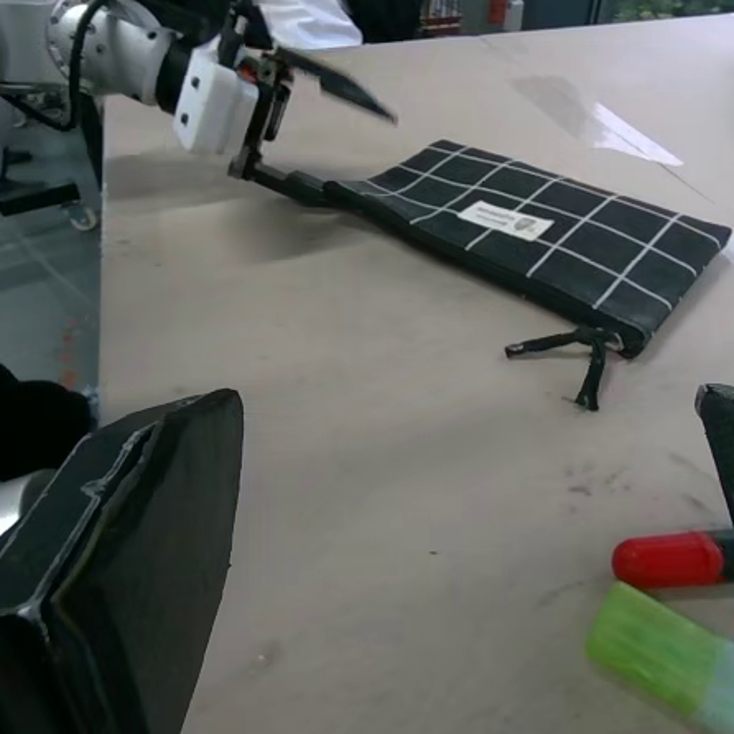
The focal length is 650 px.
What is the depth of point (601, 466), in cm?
25.7
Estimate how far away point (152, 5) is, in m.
0.364
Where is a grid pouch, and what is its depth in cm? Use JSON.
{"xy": [609, 260], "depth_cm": 35.0}
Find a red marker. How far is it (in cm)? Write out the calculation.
Location: (696, 557)
Endpoints: (677, 533), (681, 587)
Apparent size = √((681 - 677)² + (587 - 533)²) = 54 px
Actual size ≈ 1.7 cm
Depth = focal length × actual size / apparent size = 650 × 1.7 / 54 = 20.5 cm
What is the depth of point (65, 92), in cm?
38.1
